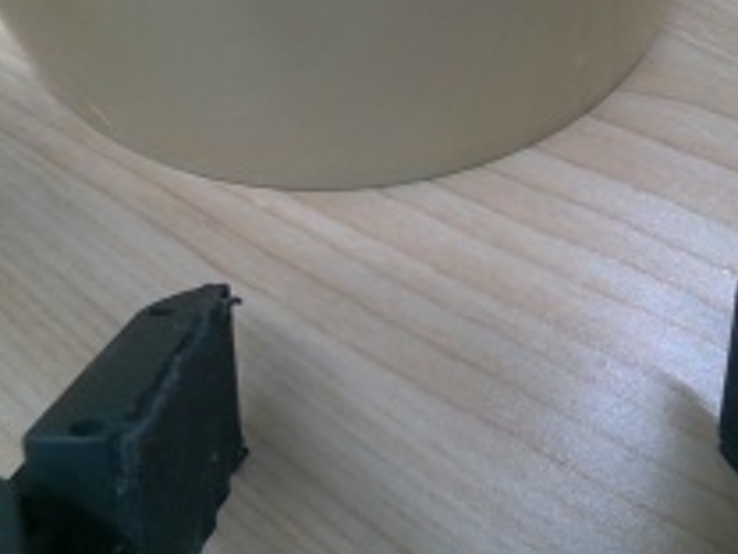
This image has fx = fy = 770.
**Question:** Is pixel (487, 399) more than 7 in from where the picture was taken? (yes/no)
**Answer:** no

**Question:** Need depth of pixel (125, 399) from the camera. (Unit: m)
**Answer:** 0.066 m

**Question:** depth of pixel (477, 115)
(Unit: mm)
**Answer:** 116 mm

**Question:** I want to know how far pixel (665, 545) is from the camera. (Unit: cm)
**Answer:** 9.6 cm

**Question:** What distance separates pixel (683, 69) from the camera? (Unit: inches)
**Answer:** 5.4 in

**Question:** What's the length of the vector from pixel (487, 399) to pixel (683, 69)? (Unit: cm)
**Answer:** 7.4 cm

